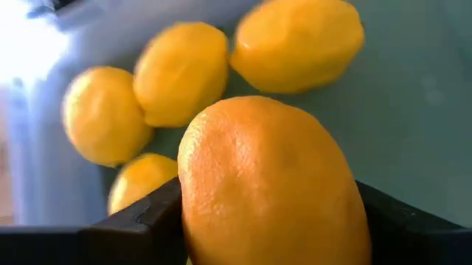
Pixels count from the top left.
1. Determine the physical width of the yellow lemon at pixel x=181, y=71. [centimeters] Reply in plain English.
The physical width of the yellow lemon at pixel x=181, y=71 comes out to 5.5cm.
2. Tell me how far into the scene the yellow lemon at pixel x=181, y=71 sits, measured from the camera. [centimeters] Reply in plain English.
The picture puts the yellow lemon at pixel x=181, y=71 at a depth of 13.5cm.
